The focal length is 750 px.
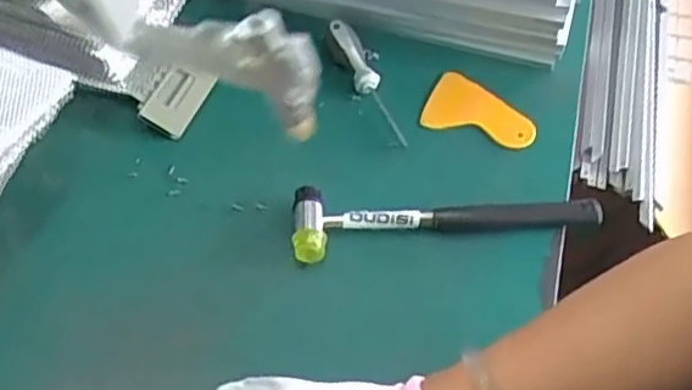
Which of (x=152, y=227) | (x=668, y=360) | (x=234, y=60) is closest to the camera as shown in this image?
(x=234, y=60)

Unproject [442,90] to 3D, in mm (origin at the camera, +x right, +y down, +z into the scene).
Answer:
(85, -91, 654)

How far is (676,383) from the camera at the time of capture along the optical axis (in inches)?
16.61

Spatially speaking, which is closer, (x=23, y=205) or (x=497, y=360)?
(x=497, y=360)

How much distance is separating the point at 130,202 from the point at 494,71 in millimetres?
358

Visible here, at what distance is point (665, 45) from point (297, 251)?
60.2cm

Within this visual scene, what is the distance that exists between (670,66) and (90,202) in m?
0.70

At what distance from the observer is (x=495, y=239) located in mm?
595

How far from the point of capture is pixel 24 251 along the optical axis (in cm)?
61.5

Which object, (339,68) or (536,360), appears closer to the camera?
(536,360)

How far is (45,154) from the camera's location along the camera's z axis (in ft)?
2.12

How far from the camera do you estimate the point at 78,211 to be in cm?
63.7

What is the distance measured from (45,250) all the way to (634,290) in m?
0.46

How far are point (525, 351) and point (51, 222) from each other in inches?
15.98

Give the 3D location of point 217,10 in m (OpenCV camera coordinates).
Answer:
(-0.124, -0.179, 0.722)

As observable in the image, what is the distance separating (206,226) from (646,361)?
1.180 feet

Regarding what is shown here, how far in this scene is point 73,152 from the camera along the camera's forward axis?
2.142 feet

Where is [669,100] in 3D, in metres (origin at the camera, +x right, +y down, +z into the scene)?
(0.412, -0.120, 0.949)

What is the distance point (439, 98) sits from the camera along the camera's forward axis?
2.150 feet

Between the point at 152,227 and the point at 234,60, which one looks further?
the point at 152,227

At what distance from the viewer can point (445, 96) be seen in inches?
25.79

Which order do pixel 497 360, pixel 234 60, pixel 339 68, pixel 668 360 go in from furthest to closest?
pixel 339 68 > pixel 497 360 > pixel 668 360 > pixel 234 60

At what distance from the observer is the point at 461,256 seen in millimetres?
605
